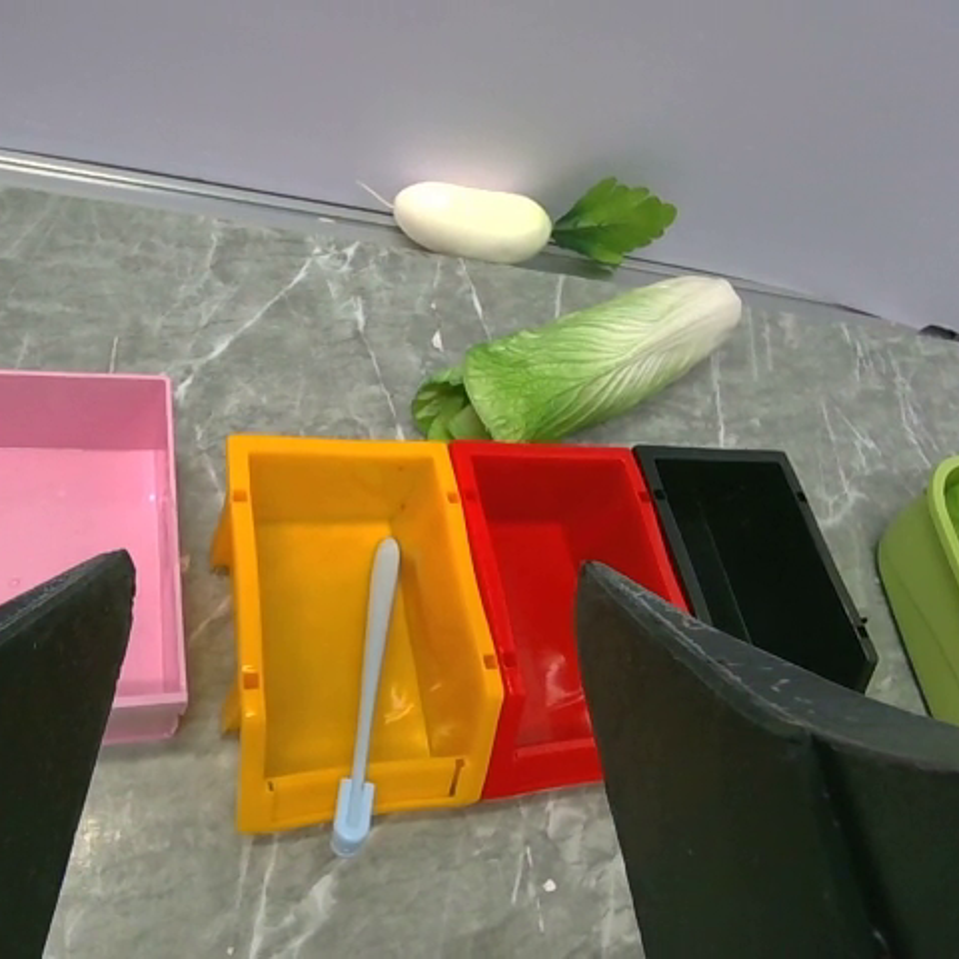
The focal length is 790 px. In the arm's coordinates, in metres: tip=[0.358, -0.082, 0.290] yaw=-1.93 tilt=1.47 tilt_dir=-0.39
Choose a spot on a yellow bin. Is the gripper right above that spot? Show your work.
Yellow bin: at (312, 504)
Where the gripper would land: (191, 827)
Error right in the picture ≈ 0.040 m
Error up in the picture ≈ 0.167 m
Picture right, in the arm's axes = (cos(yaw), sin(yaw)) = (cos(-1.93), sin(-1.93)) = (-0.352, -0.936)
Picture up, in the arm's axes = (-sin(yaw), cos(yaw)) = (0.936, -0.352)
Move = error right * picture right + error up * picture up = 0.040 * (-0.352, -0.936) + 0.167 * (0.936, -0.352) = (0.142, -0.096) m
Goal = tip + move = (0.358, -0.082) + (0.142, -0.096) = (0.500, -0.178) m
Length of the move = sqrt(0.142^2 + (-0.096)^2) = 0.171 m
Lined up (within 0.02 m)? 0.171 >= 0.02, so no
